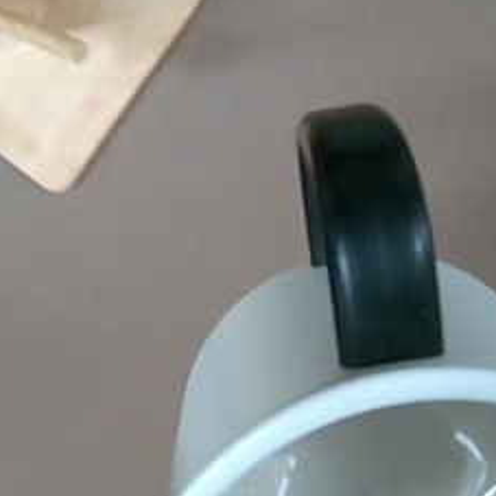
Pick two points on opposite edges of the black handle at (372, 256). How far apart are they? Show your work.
True size ≈ 4.2 cm
Edge pixels: (351, 105), (388, 364)
Apparent size = √((388 − 351)² + (364 − 105)²) = 262 px
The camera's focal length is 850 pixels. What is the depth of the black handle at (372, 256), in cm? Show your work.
Distance from the camera = focal length × true size / apparent size = 850 × 4.2 / 262 = 13.6 cm
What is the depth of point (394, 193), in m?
0.125
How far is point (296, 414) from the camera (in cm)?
12.3
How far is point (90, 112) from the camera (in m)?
0.521
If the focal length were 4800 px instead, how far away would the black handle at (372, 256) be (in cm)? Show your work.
Distance from the camera = focal length × true size / apparent size = 4800 × 4.2 / 262 = 76.9 cm
